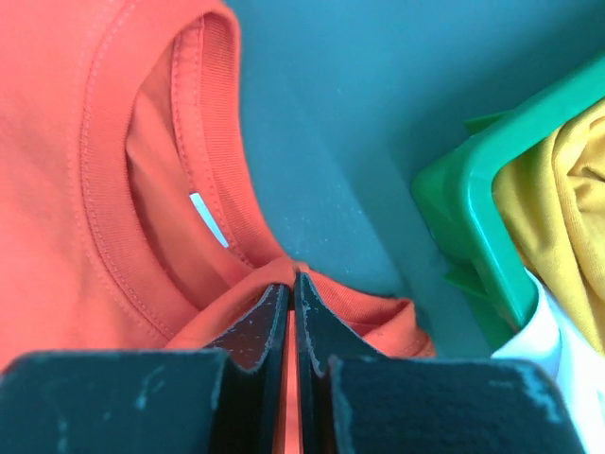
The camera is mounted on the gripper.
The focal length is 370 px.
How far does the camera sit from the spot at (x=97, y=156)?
That's 139 mm.
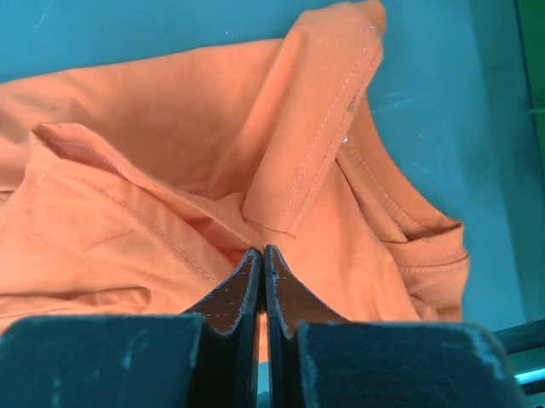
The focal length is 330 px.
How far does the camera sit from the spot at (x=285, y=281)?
That's 99 mm.
